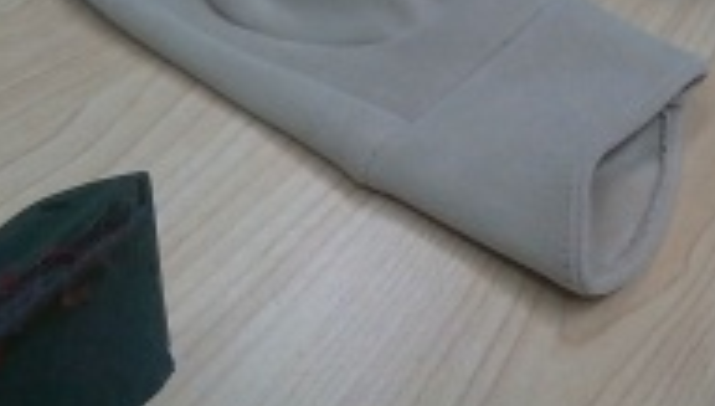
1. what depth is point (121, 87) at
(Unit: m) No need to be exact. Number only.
0.21
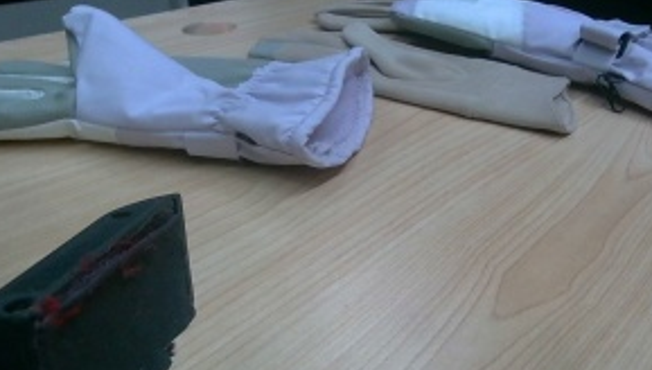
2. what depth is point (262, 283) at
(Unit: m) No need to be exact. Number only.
0.19
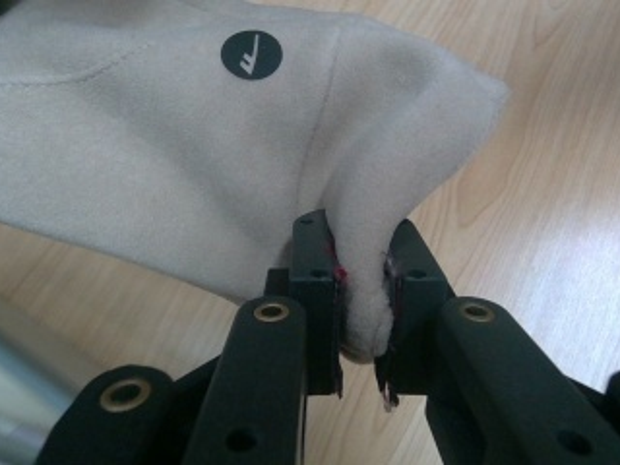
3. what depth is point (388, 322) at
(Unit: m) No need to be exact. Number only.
0.08
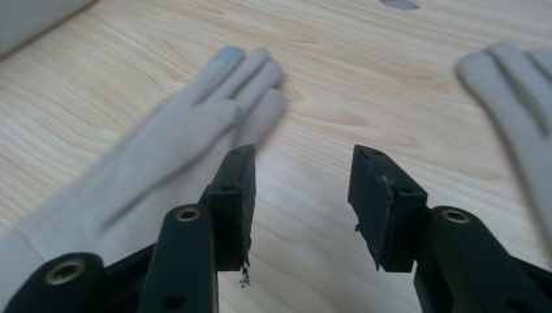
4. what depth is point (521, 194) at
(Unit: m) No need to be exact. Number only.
0.16
